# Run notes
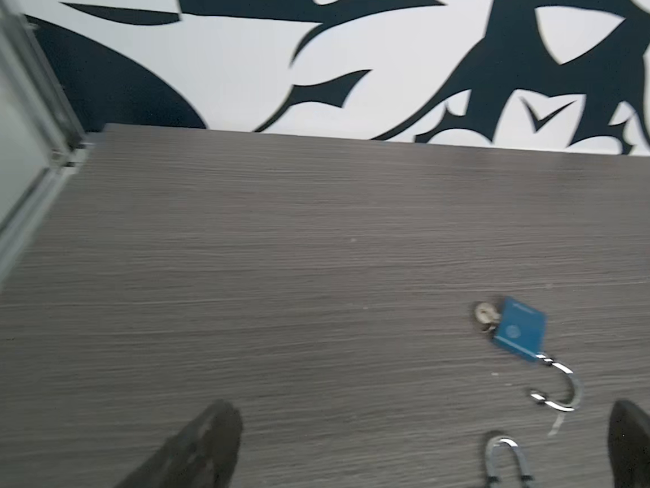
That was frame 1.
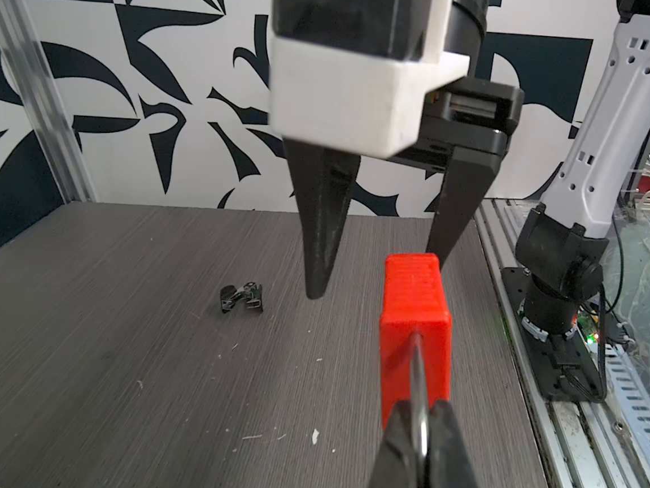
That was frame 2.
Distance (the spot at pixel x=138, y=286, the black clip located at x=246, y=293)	149 mm
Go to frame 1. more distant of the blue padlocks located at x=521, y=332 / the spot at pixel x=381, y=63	the spot at pixel x=381, y=63
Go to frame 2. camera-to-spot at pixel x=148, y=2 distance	633 mm
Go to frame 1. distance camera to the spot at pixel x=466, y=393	295 mm
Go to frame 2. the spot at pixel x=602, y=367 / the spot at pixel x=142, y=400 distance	473 mm
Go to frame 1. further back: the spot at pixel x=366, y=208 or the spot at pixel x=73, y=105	the spot at pixel x=73, y=105
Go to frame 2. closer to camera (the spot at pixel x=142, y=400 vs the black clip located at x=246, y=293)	the spot at pixel x=142, y=400
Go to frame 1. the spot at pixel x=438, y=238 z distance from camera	390 mm
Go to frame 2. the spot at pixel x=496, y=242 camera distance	584 mm
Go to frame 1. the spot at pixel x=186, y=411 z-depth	306 mm
